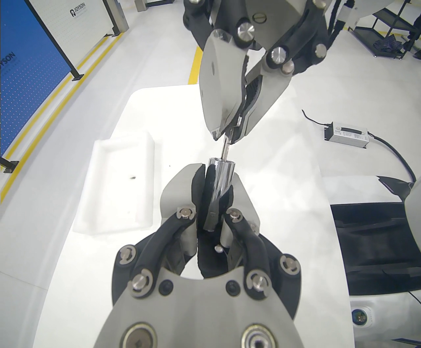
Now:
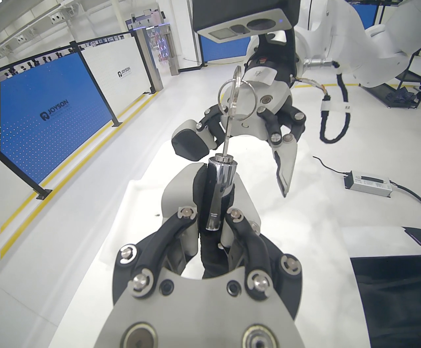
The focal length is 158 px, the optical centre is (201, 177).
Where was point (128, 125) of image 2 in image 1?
[92, 77]
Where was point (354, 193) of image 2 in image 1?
[333, 145]
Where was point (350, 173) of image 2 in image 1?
[330, 124]
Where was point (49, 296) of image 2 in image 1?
[41, 266]
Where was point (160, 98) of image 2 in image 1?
[125, 41]
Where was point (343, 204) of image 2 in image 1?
[321, 156]
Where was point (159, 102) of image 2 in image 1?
[125, 46]
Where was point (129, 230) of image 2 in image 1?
[102, 196]
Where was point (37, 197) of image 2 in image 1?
[4, 170]
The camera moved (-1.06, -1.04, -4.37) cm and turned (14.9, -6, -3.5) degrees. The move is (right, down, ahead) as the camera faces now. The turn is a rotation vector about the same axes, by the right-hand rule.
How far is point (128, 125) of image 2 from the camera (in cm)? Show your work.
In image 1: (92, 77)
Lens distortion: too large to triangulate
Depth ≈ 254.6 cm
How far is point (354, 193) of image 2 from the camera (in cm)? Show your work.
In image 1: (333, 145)
Lens distortion: too large to triangulate
Depth ≈ 108.3 cm
